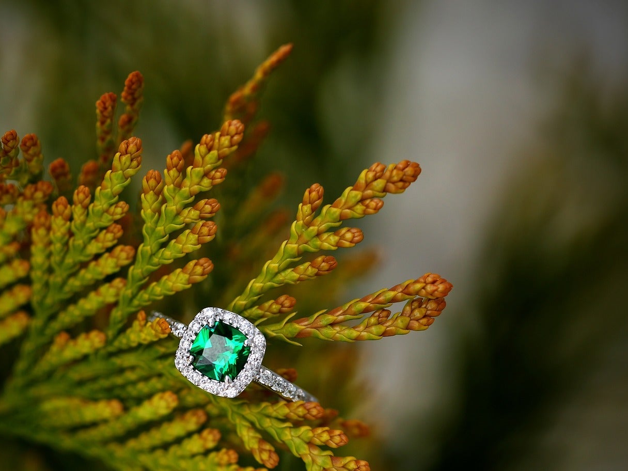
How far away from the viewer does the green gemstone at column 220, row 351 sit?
98 millimetres
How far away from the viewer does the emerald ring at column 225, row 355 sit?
98 millimetres
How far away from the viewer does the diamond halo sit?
99 millimetres
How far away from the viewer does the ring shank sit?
101 millimetres
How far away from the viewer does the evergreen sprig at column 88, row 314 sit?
105 millimetres
